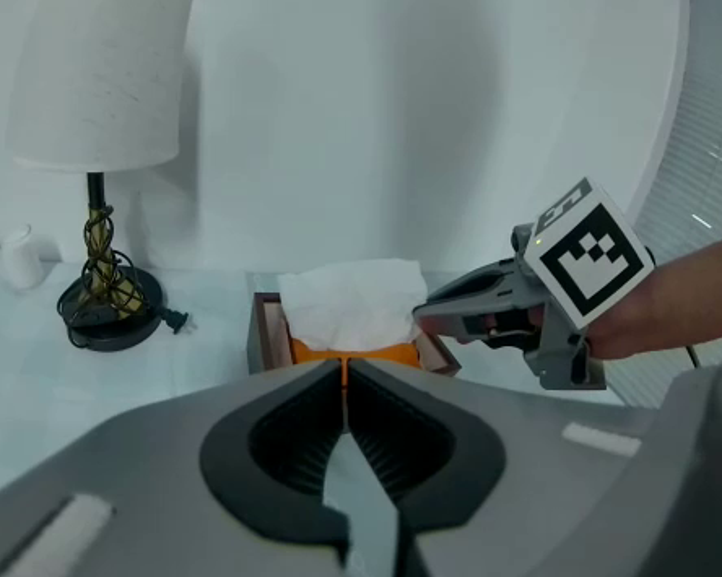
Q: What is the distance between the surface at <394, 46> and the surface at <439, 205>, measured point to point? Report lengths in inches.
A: 13.0 inches
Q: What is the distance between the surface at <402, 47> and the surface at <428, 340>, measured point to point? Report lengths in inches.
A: 16.2 inches
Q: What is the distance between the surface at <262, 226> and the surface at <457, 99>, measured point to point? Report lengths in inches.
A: 16.4 inches
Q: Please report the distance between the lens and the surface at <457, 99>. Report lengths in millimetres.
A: 351 millimetres
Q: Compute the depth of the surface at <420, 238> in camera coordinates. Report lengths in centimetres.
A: 55.2 centimetres
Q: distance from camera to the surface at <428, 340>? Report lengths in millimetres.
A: 283 millimetres
